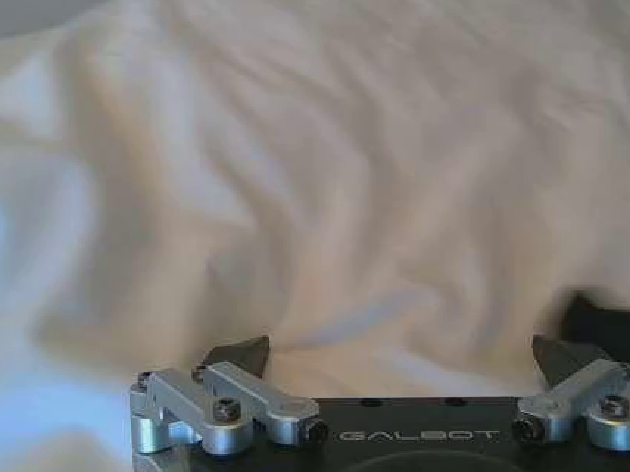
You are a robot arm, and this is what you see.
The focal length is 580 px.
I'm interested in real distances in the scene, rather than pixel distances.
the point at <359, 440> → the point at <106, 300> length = 10 centimetres.
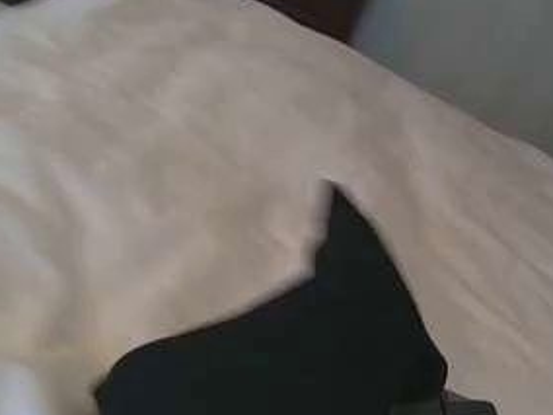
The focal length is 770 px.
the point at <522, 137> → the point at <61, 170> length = 337 centimetres.
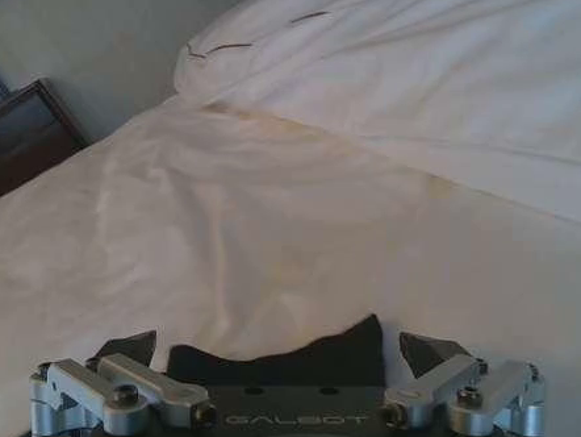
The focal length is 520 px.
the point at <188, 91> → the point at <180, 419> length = 115 centimetres.
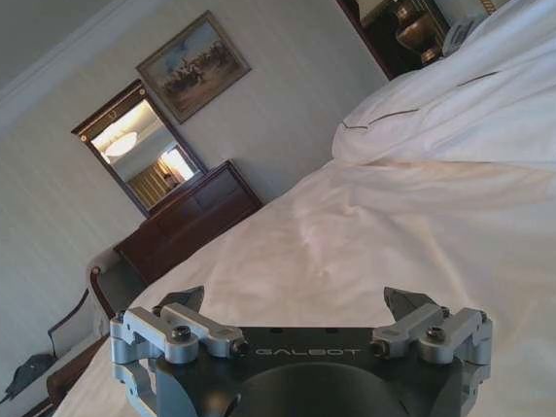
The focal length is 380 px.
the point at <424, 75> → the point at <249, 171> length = 272 centimetres.
